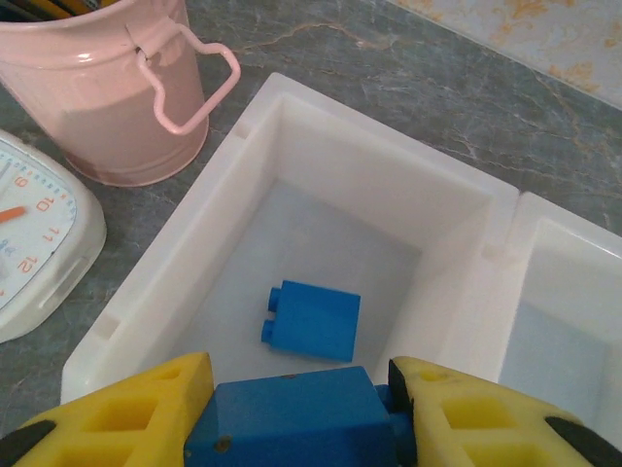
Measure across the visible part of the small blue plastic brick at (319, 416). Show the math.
Physical size ≈ 3.5 cm
Edge pixels: (201, 416), (390, 416)
Size in pixels = 390 - 201 = 189 px
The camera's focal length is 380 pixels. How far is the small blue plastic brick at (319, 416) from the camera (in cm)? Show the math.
Depth = focal length · physical size / size in pixels = 380 · 3.5 / 189 = 7.0 cm
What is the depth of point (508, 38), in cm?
31.2
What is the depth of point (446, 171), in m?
0.162
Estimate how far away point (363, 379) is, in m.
0.084
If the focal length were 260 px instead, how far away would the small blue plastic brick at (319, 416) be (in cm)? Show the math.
Depth = focal length · physical size / size in pixels = 260 · 3.5 / 189 = 4.8 cm
